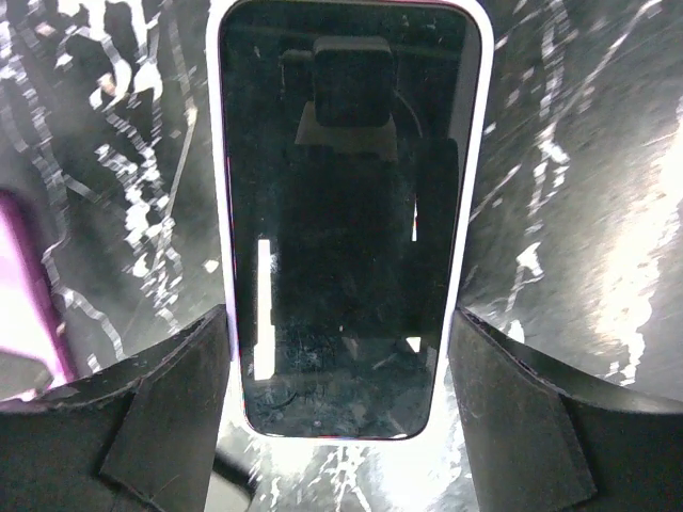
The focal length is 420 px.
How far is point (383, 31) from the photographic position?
10.6cm

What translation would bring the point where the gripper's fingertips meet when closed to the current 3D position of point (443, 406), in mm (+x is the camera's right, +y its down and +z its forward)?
(44, 44, 30)

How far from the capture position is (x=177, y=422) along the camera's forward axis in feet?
0.312

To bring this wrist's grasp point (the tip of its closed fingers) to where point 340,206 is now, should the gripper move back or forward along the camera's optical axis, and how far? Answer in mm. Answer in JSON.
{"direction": "back", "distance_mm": 26}

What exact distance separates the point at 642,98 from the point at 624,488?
0.105 meters

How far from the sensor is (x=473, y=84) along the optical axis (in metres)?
0.110

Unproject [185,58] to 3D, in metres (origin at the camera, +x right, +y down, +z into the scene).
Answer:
(-0.054, -0.068, 0.139)

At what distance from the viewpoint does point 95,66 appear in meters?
0.148

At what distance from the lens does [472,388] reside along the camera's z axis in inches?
4.59

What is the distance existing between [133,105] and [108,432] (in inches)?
4.94

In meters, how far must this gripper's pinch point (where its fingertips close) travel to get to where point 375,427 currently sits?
0.044

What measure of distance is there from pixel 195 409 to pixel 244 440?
13.0 cm

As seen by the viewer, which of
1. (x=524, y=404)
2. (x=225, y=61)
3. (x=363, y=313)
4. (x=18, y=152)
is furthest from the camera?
(x=18, y=152)

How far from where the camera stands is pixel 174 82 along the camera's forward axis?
144mm

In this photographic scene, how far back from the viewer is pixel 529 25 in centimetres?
11.3

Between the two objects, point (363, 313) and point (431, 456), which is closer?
point (363, 313)

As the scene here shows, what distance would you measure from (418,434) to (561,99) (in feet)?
0.397

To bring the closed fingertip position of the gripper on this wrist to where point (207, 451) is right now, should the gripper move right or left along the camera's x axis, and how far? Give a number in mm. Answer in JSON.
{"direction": "left", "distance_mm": 37}

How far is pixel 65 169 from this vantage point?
0.562ft

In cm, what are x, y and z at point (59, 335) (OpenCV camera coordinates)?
(-15.1, 4.0, 21.8)

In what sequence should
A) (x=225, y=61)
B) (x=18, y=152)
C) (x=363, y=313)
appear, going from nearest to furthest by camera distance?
(x=225, y=61)
(x=363, y=313)
(x=18, y=152)

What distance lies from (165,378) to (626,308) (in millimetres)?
145

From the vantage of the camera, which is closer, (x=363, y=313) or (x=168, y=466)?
(x=168, y=466)

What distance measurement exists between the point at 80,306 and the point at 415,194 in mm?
180

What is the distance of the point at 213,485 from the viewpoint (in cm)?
23.8

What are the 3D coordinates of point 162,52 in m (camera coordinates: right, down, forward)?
(-0.062, -0.070, 0.140)

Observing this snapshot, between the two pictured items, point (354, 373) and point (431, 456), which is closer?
point (354, 373)
